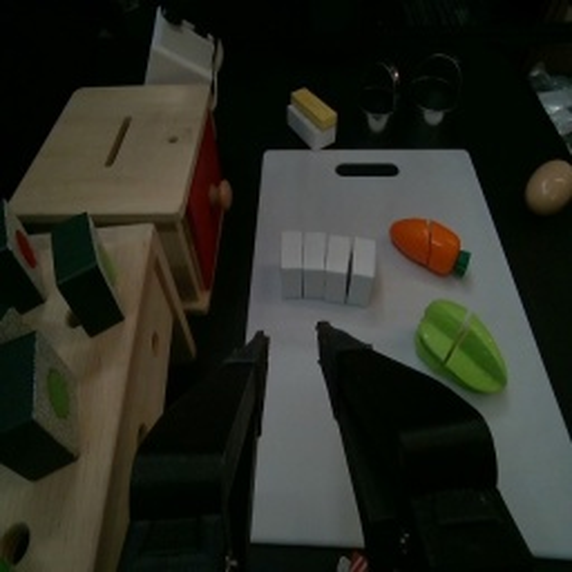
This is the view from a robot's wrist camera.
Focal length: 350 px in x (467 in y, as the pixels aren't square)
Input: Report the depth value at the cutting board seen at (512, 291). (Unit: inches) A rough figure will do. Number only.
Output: 13
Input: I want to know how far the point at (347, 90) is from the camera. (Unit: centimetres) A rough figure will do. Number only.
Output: 52
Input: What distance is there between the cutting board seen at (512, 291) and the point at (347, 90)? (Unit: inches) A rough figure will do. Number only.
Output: 12
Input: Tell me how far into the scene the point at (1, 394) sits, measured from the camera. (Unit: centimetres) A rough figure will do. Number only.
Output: 14
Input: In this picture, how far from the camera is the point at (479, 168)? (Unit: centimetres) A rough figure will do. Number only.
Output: 42
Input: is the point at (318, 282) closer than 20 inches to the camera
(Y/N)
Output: Y
